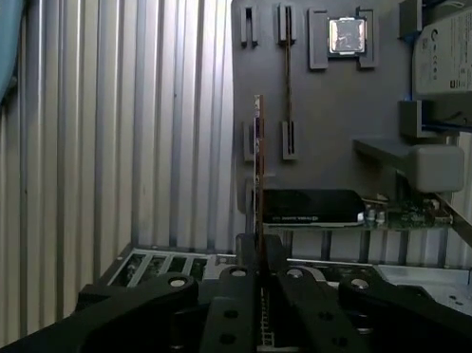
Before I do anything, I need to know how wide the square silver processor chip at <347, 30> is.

Around 1.3 inches, I'd say.

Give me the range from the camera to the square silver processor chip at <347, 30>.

Roughly 13.5 inches.

